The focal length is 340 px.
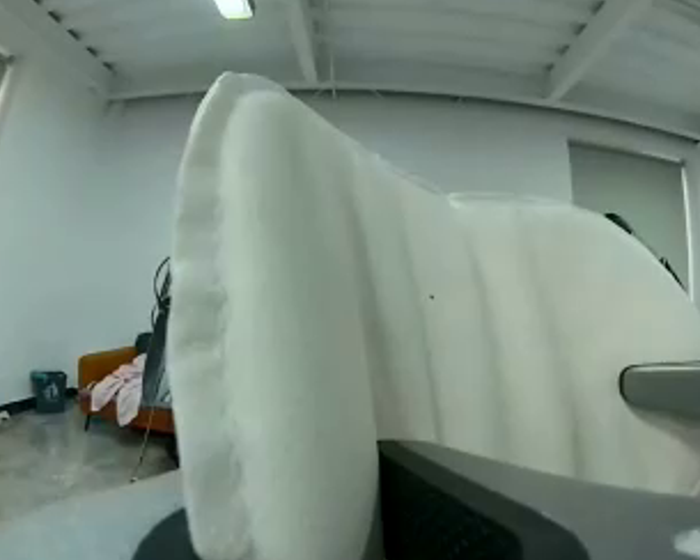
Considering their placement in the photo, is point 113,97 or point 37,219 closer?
point 37,219

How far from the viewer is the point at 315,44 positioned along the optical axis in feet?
7.194

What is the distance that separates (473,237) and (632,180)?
3.558 m

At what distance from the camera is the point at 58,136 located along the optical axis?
2125 mm

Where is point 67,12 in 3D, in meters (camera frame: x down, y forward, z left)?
(-1.916, 1.680, 2.023)

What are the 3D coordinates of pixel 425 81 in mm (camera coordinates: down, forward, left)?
(-1532, 2428, -587)

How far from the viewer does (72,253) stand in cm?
244.4

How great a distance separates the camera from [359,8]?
1877 mm

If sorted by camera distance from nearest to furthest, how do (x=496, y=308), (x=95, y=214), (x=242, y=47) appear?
(x=496, y=308)
(x=242, y=47)
(x=95, y=214)

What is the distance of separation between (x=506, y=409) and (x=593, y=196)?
322.1cm

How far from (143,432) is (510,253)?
2672 millimetres

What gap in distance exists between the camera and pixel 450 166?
2548mm

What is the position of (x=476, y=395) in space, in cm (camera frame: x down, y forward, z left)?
(5.4, 15.2, -5.9)

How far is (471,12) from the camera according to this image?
5.945 feet

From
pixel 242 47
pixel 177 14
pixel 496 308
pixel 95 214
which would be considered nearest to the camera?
pixel 496 308

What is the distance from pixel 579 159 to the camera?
2.590 meters

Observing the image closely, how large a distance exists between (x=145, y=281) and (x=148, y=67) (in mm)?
1868

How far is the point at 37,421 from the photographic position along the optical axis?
1.881 metres

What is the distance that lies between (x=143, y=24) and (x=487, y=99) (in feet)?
8.976

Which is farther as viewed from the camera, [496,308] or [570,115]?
[570,115]

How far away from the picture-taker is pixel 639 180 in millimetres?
2578

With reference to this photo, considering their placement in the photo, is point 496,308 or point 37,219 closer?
point 496,308

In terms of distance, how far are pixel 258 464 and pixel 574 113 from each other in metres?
3.498
